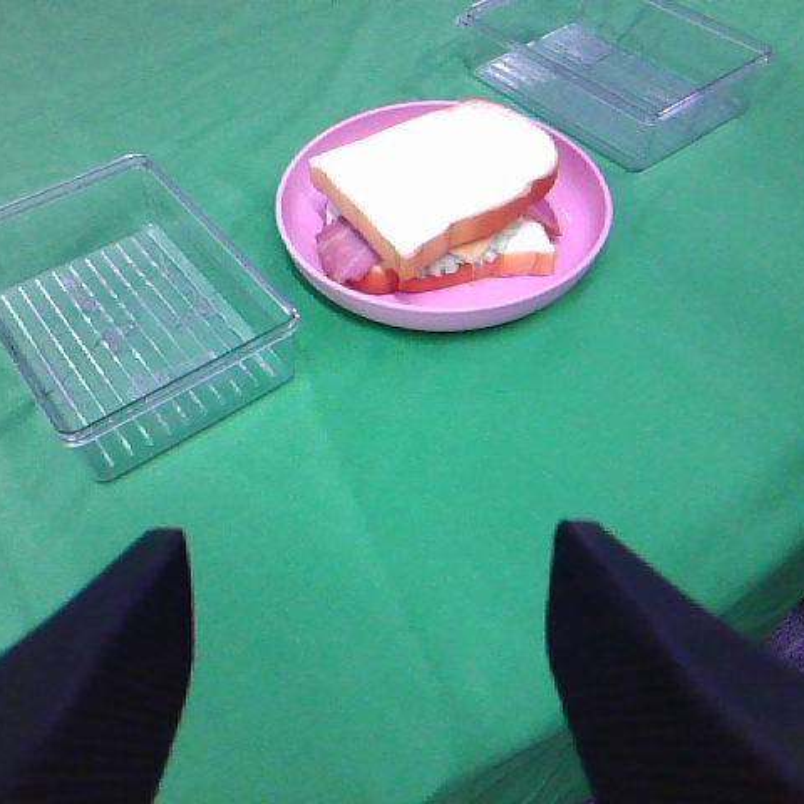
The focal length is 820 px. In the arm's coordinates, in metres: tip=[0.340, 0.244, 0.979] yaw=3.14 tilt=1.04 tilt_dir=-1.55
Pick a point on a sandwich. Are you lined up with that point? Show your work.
Sandwich: pixel (438, 208)
Spot straight below the gripper: below the picture
Gap right in the picture ≈ 0.038 m
Gap up in the picture ≈ 0.319 m
Picture right, in the arm's axes = (cos(yaw), sin(yaw)) = (cos(3.14), sin(3.14)) = (-1.000, 0.002)
Picture up, in the arm's axes = (-sin(yaw), cos(yaw)) = (-0.002, -1.000)
Move = gap right × picture right + gap up × picture up = 0.038 × (-1.000, 0.002) + 0.319 × (-0.002, -1.000) = (-0.039, -0.319) m
New position = tip + move = (0.340, 0.244) + (-0.039, -0.319) = (0.301, -0.075) m
Distance to move = √((-0.039)² + (-0.319)²) = 0.321 m
Lined up (within 0.02 m)? 0.321 ≥ 0.02, so no
